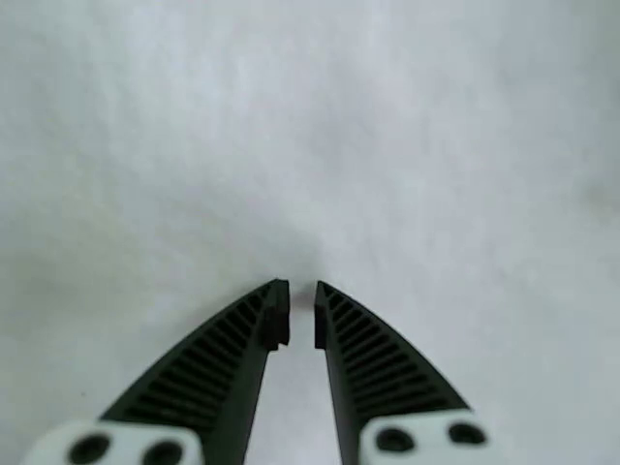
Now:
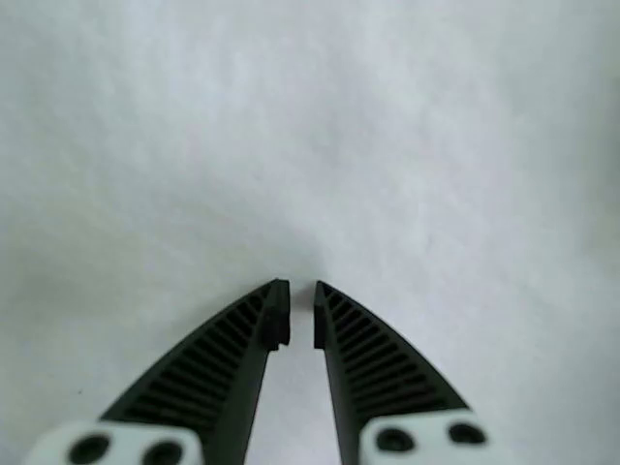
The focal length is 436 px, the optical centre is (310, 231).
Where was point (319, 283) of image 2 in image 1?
[319, 283]
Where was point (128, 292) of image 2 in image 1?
[129, 294]
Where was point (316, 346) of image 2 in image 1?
[316, 346]
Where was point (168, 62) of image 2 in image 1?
[168, 66]
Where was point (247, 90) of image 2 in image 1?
[247, 93]
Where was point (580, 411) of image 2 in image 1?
[576, 408]
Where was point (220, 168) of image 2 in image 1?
[221, 170]
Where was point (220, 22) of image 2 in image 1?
[220, 26]
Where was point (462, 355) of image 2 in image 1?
[460, 353]
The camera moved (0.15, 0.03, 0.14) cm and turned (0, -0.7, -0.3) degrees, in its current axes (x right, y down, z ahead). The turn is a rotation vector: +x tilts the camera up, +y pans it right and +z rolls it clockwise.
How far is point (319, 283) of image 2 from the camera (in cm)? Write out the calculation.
Match in image 1: (319, 283)
Lens distortion: small
Corrected for the turn = (319, 283) rotated by (0, 0.7, 0.3) degrees = (324, 283)
Disparity in x = 324 - 319 = 5 px, too small to triangulate
Depth ≈ 12.4 cm
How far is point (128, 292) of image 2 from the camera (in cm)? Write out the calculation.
Match in image 1: (129, 294)
Lens distortion: small
Corrected for the turn = (129, 294) rotated by (0, 0.7, 0.3) degrees = (135, 293)
Disparity in x = 135 - 128 = 7 px, too small to triangulate
Depth ≈ 12.8 cm
